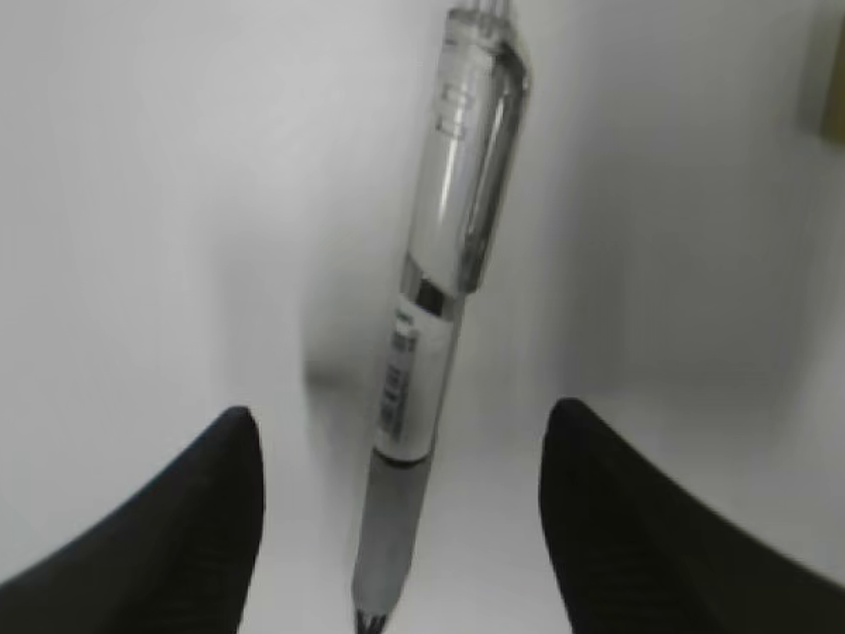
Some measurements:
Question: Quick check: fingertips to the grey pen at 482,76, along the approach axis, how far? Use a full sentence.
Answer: The approach depth from the fingertips to the grey pen at 482,76 is about 1.7 cm.

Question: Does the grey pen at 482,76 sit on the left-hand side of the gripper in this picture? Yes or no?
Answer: no

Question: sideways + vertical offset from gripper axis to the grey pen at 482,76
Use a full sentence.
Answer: The in-plane displacement from the gripper axis to the grey pen at 482,76 amounts to 1.3 cm right and 6.2 cm up.

